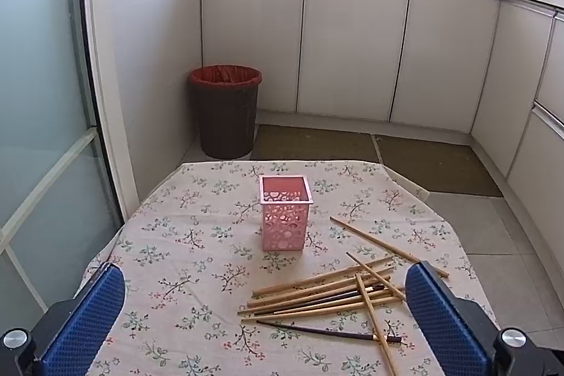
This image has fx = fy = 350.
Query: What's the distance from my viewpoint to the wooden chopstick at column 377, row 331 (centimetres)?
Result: 41.3 cm
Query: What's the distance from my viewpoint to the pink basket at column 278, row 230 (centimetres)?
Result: 52.7 cm
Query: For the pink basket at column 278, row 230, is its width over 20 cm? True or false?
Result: false
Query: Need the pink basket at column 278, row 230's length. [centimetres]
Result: 12.1 cm
